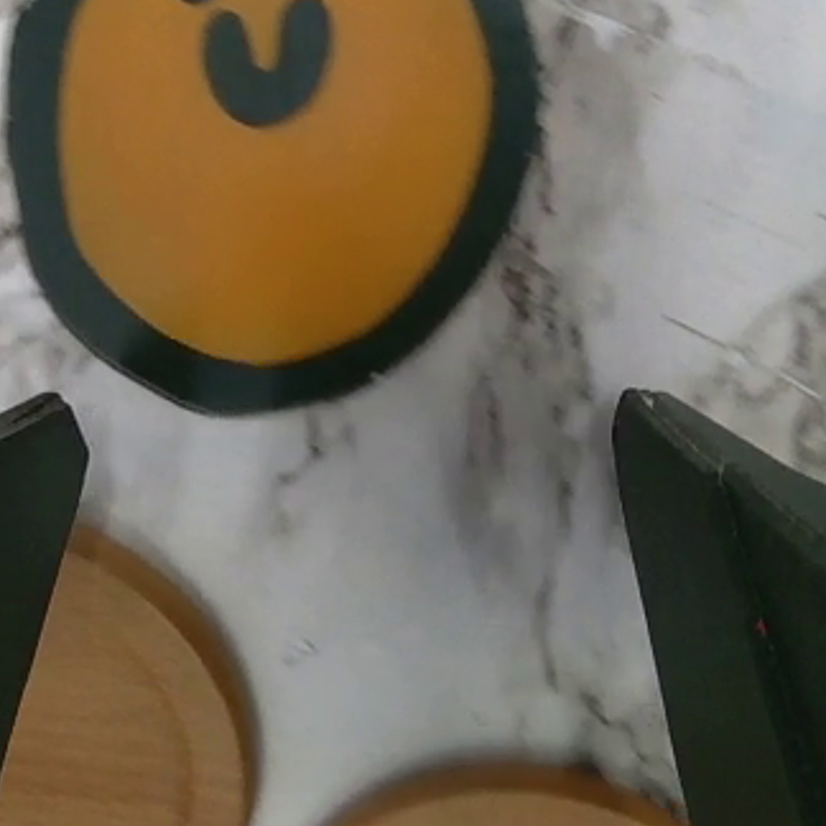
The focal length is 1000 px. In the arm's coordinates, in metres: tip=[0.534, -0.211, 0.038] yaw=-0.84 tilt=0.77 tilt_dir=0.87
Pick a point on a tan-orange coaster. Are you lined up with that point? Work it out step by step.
Tan-orange coaster: at (126, 786)
Going straight down, the gripper lands at: (358, 397)
Offset right in the picture ≈ -0.042 m
Offset up in the picture ≈ -0.069 m
Picture right, in the arm's axes = (cos(yaw), sin(yaw)) = (cos(-0.84), sin(-0.84)) = (0.667, -0.745)
Picture up, in the arm's axes = (-sin(yaw), cos(yaw)) = (0.745, 0.667)
Move = offset right * picture right + offset up * picture up = -0.042 * (0.667, -0.745) + (-0.069) * (0.745, 0.667) = (-0.079, -0.015) m
Target = tip + move = (0.534, -0.211) + (-0.079, -0.015) = (0.455, -0.226) m
Distance to move = sqrt((-0.079)^2 + (-0.015)^2) = 0.080 m
Lined up (within 0.02 m)? 0.080 >= 0.02, so no
